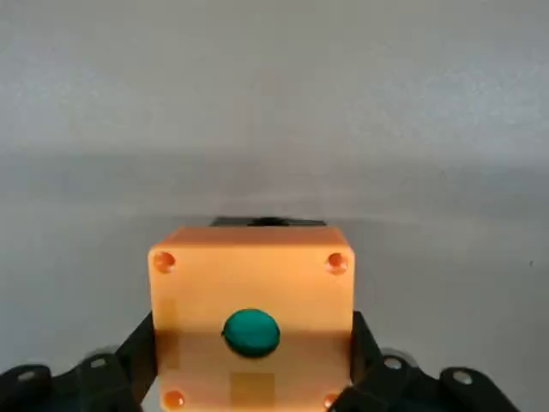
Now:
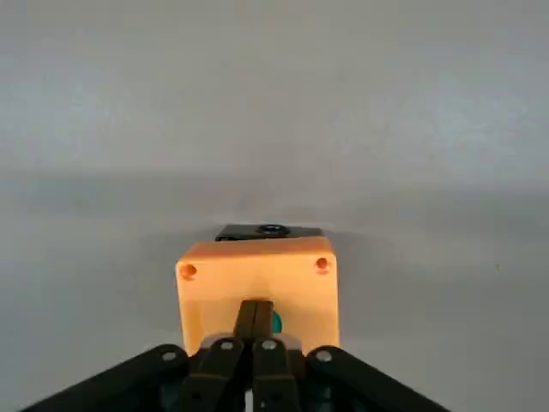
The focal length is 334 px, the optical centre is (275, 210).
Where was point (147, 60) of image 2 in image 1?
[113, 19]
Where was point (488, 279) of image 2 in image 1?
[519, 277]
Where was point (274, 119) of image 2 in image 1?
[268, 91]
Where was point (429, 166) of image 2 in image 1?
[454, 145]
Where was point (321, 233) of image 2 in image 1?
[326, 224]
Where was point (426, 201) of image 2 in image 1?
[450, 187]
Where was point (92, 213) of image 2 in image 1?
[58, 205]
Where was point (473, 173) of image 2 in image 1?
[506, 154]
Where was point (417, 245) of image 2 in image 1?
[437, 240]
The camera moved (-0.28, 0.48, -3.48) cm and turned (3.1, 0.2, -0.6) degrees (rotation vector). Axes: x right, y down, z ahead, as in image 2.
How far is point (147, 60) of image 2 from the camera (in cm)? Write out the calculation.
Same point in image 1: (113, 19)
Lens distortion: small
Without the rotation = (113, 19) rotated by (-3.1, -0.2, 0.6) degrees = (118, 40)
Disparity in x = 118 - 147 = -29 px
Pixels from centre = 118 - 275 = -157 px
Depth = (focal length · move right - pixels from centre · move ahead) / disparity = (334 · (-0.28) - (-157) · (-3.48)) / (-29) = (-93.52 - 546.36) / (-29) = -639.88 / (-29) = 22.1 cm
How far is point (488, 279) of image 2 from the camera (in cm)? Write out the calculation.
Same point in image 1: (519, 277)
Lens distortion: small
Without the rotation = (519, 277) rotated by (-3.1, -0.2, 0.6) degrees = (519, 298)
Disparity in x = 519 - 488 = 31 px
Pixels from centre = 519 - 275 = 244 px
Depth = (focal length · move right - pixels from centre · move ahead) / disparity = (334 · (-0.28) - 244 · (-3.48)) / 31 = (-93.52 - (-849.12)) / 31 = 755.6 / 31 = 24.4 cm
